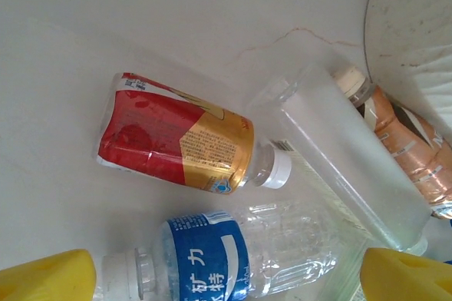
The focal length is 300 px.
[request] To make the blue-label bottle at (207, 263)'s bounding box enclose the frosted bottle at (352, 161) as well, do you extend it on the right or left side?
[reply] right
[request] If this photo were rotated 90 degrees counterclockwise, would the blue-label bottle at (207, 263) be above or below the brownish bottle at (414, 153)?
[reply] below
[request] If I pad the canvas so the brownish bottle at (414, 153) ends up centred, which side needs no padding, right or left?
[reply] left
